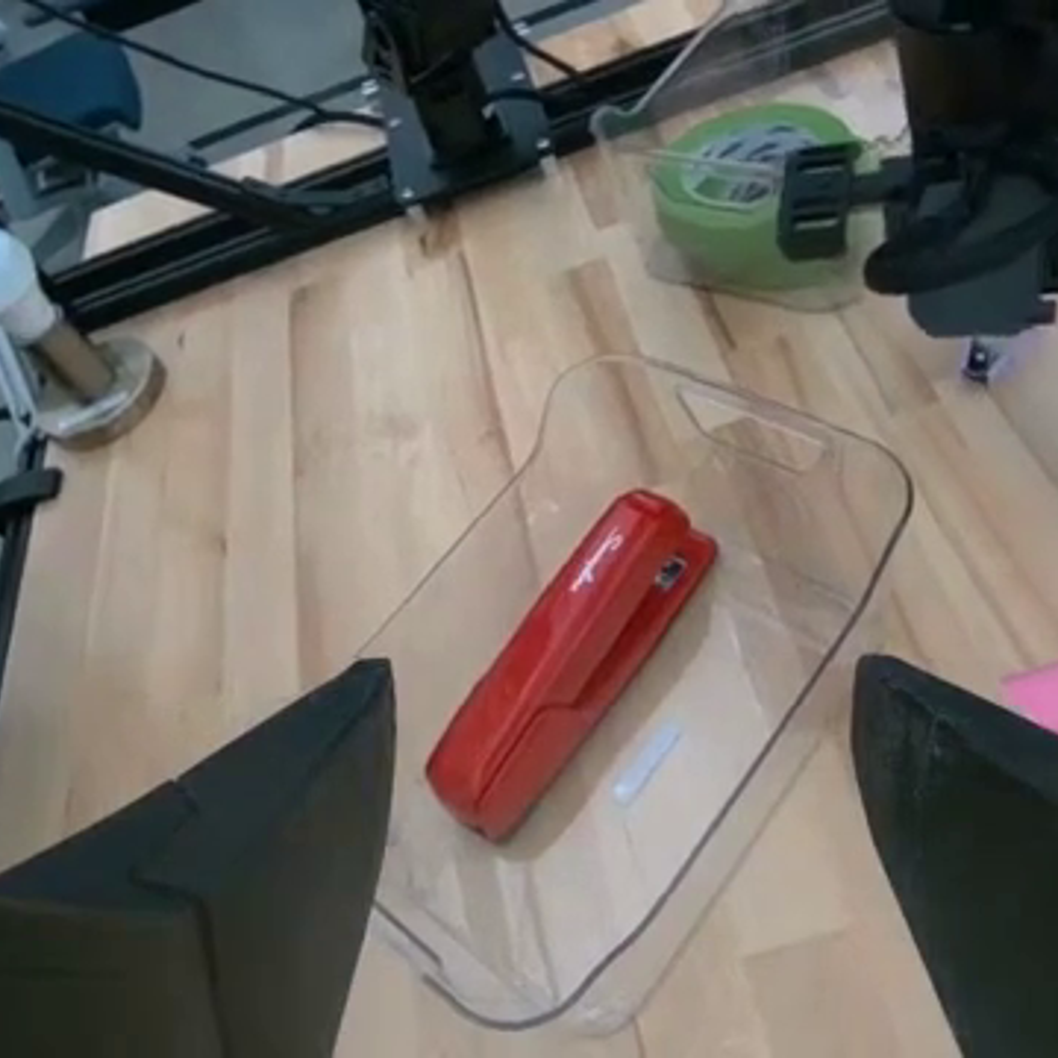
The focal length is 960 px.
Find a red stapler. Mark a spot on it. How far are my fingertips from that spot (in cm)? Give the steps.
Where the fingertips would meet: pixel (633, 698), depth ≈ 10.9 cm
Red stapler: pixel (571, 662), depth ≈ 41.6 cm
Forward = object depth - fingertip depth = 41.6 - 10.9 = 30.7 cm
Right of the fingertips ≈ 0.3 cm
Down from the fingertips ≈ 3.7 cm
Distance = √(forward² + right² + down²) = √(30.7² + 0.3² + 3.7²) = 30.9 cm
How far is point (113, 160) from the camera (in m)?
0.668
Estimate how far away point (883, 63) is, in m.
0.682
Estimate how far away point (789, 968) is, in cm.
37.0
